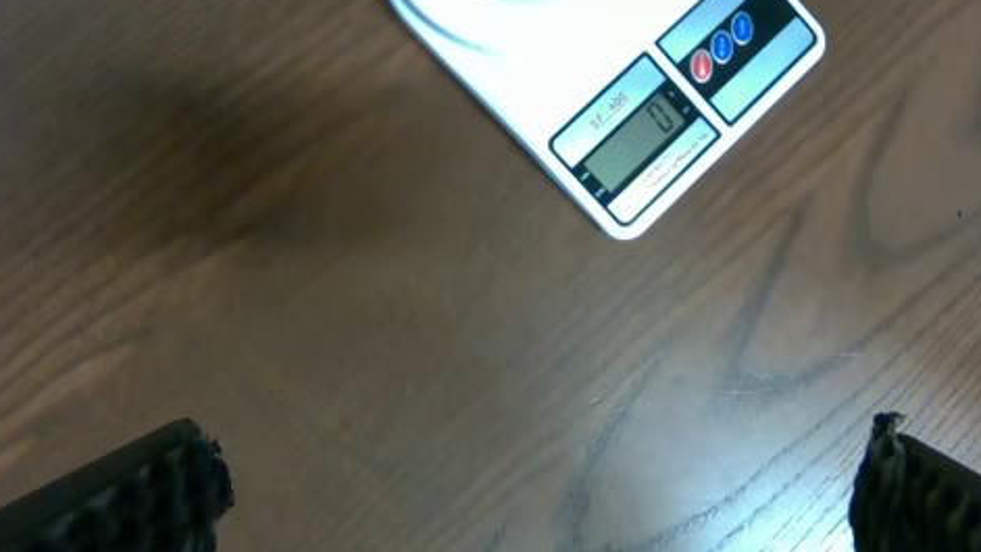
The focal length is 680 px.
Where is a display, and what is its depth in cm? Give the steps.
Position in the image: (644, 134)
Edge pixels: (596, 176), (674, 107)
Span in pixels = sqrt((674 - 596)**2 + (176 - 107)**2) = 104 px
Real span ~ 5.2 cm
Distance from the camera = focal length * real span / span in pixels = 680 * 5.2 / 104 = 34.0 cm
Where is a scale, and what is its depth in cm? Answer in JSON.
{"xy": [630, 71], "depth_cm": 32.7}
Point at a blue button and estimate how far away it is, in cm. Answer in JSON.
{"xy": [740, 26], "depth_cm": 33.6}
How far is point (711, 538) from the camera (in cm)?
32.1
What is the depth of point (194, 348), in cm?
32.0
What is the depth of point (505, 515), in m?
0.317
